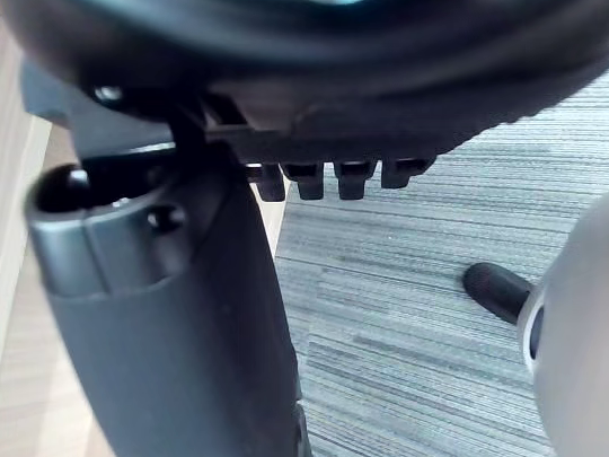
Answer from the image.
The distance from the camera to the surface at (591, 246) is 14.4 cm.
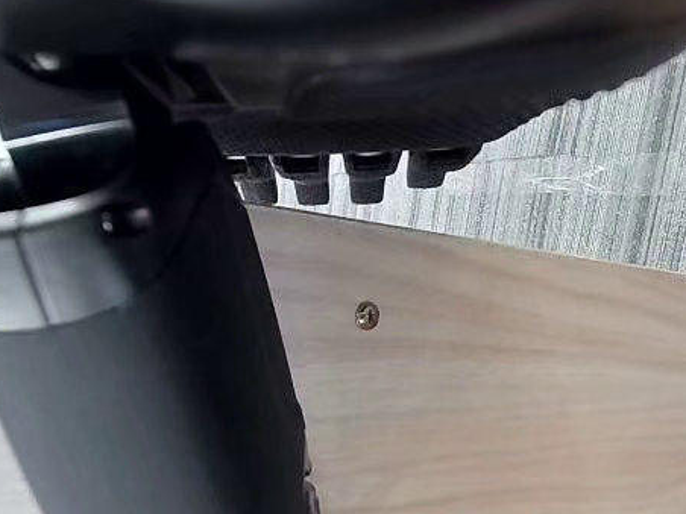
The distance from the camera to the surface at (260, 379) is 6.5 cm.
